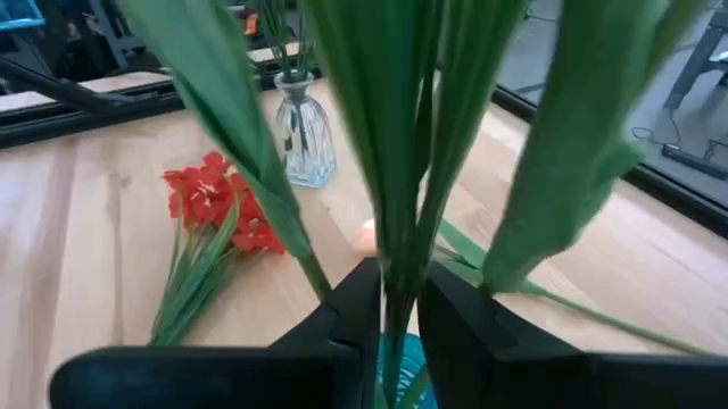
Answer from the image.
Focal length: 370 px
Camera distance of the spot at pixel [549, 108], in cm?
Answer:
7.6 centimetres or so.
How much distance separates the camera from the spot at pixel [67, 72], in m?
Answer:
Close to 2.241 metres.
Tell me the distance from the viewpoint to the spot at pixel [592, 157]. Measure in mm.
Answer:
Looks like 76 millimetres.
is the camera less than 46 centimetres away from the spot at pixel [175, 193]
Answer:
yes
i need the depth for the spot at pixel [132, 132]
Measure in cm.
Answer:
That's 49.2 centimetres.
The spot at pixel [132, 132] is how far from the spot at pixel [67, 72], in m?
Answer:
Straight line: 2.429 metres.
